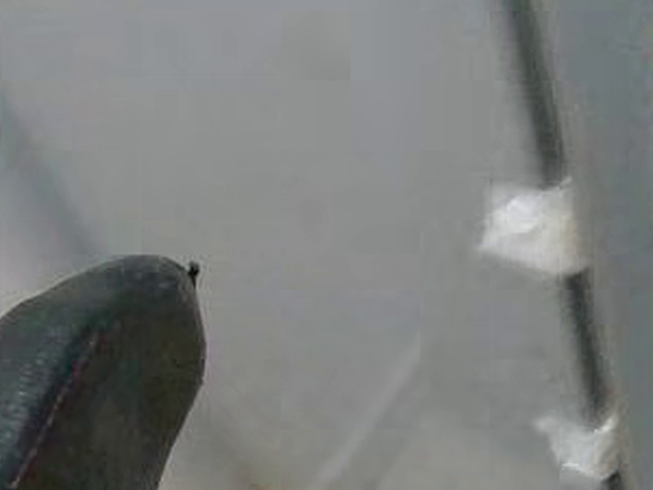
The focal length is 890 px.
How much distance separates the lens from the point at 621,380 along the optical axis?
32.6cm

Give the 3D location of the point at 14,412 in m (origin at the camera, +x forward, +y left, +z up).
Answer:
(0.067, 0.022, -0.012)

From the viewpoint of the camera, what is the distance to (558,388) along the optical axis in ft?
1.150

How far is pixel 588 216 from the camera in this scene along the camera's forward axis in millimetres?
282

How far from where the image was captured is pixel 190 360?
10.1 centimetres

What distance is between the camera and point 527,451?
40.2 cm

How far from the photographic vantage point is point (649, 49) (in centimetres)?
23.8

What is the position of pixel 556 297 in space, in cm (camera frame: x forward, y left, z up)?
(31.4, -8.3, -1.9)

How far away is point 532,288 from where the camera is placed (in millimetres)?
321

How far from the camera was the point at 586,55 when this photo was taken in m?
0.245

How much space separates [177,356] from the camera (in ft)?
0.311
